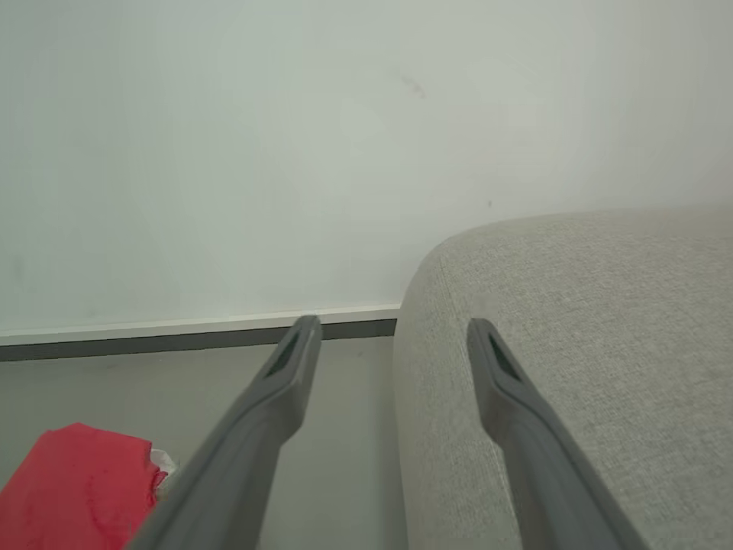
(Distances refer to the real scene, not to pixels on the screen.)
The straight-line distance between the spot at pixel 533,283 and the spot at pixel 347,339 is 51.2 centimeters.
The straight-line distance between the spot at pixel 384,383 and the spot at pixel 624,259 is 45.1 centimeters.
The straight-line distance between the spot at pixel 455,473 and the spot at pixel 389,341 is 51.4 centimeters.
Seen from the camera, the spot at pixel 533,283 lies at a depth of 24.4 centimeters.
The range from the camera to the spot at pixel 177,195 is 56.8 centimeters.
